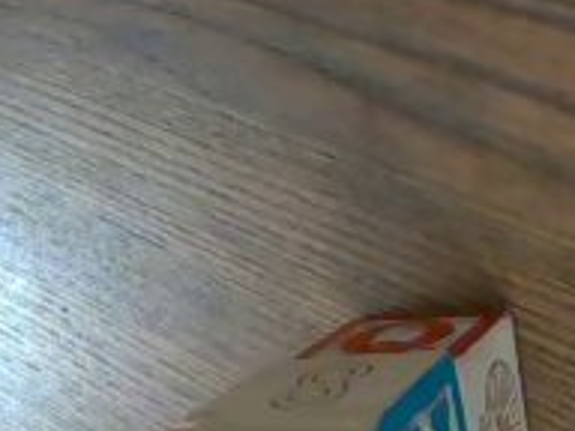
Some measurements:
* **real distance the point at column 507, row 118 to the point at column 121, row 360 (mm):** 98
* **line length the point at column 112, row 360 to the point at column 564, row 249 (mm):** 101
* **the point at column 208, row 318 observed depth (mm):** 201
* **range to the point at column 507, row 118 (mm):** 167
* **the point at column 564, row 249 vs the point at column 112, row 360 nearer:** point at column 564, row 249
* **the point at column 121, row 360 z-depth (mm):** 214
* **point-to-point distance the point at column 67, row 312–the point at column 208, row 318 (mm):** 38
